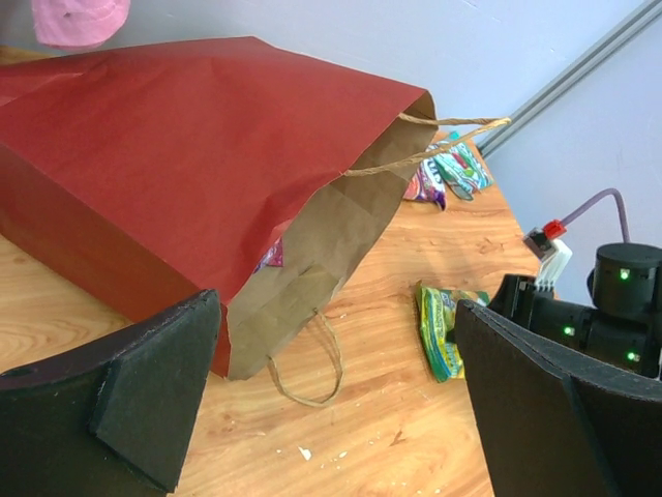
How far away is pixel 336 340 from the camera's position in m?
0.465

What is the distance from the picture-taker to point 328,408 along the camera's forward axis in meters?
0.420

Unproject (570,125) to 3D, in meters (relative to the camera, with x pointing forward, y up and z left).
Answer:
(0.813, 0.257, -0.474)

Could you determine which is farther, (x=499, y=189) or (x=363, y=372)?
(x=499, y=189)

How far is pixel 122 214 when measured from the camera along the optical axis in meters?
0.241

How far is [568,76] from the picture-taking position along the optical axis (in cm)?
79.4

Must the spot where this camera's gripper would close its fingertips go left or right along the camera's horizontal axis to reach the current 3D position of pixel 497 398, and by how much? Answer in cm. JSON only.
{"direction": "right", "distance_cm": 4.4}

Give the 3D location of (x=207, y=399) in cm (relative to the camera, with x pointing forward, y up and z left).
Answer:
(36.1, -13.2, 11.7)

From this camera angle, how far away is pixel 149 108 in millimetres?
279

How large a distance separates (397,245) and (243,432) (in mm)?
344

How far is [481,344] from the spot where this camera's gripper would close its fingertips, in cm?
5.3

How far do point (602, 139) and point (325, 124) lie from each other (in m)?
0.726

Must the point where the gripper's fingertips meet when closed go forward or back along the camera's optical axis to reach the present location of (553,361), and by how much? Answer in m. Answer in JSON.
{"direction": "back", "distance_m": 0.063}

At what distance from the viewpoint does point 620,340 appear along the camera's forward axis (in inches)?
15.46

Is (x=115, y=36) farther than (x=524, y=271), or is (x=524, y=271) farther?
(x=524, y=271)

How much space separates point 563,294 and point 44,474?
3.038 ft

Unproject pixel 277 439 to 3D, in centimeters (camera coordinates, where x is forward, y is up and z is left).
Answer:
(37.7, -17.6, 5.6)

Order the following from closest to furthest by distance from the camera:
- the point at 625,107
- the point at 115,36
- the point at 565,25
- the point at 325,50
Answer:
the point at 115,36 < the point at 325,50 < the point at 565,25 < the point at 625,107

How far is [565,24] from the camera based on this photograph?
0.679m

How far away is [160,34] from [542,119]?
2.478 feet

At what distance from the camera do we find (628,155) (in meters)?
0.738

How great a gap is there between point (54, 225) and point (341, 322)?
1.001 feet

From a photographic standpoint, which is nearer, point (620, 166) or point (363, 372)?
point (363, 372)

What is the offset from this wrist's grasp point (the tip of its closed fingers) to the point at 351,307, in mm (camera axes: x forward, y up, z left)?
(352, -49, -18)

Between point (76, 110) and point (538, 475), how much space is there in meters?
0.320

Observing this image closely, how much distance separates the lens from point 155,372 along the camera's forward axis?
99mm

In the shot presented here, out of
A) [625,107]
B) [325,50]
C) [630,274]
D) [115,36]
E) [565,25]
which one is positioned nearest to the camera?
[630,274]
